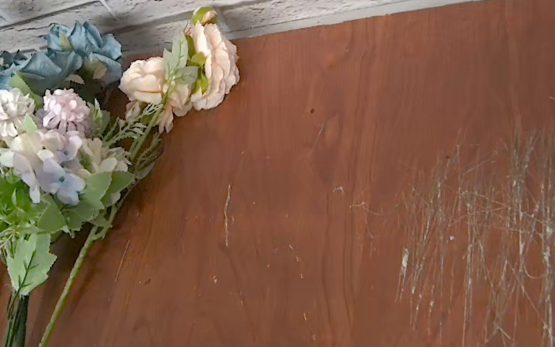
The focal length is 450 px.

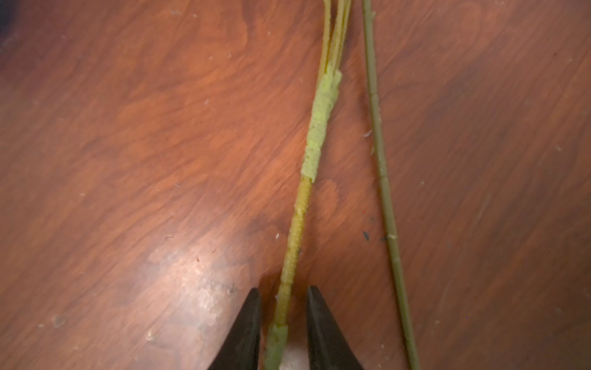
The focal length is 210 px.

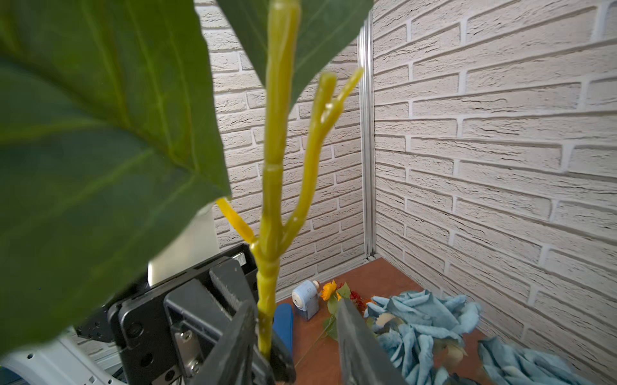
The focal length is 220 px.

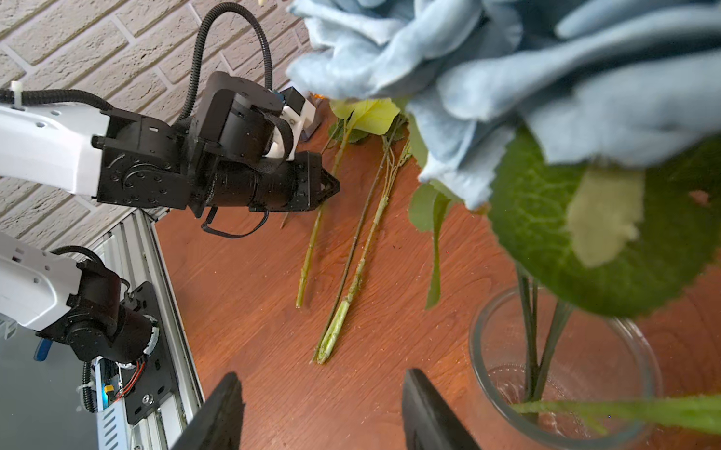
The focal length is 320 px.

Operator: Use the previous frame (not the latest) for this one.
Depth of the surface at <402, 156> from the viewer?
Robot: 69.2 cm
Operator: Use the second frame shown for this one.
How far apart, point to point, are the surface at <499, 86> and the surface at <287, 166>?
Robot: 11.3 cm
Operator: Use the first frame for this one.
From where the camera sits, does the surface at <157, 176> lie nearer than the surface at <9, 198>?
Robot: nope
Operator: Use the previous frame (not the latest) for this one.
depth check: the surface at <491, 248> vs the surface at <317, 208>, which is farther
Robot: the surface at <317, 208>
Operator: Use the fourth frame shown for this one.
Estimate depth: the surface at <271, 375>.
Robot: 38.7 cm
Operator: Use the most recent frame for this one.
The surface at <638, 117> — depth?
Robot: 4.9 cm
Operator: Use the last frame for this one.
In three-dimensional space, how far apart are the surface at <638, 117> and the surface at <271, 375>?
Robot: 41.0 cm
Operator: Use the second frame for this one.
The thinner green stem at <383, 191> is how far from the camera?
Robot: 10.0 cm
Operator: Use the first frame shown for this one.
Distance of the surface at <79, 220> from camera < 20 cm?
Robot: nope
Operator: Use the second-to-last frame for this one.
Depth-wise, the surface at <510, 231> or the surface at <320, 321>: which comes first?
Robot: the surface at <510, 231>
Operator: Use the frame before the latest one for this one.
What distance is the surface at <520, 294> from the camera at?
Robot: 47.5 cm
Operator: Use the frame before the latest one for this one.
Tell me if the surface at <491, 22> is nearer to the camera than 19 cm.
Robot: nope
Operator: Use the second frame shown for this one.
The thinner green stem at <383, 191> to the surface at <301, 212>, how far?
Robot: 4.2 cm
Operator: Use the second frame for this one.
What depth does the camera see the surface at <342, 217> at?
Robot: 10.0 cm
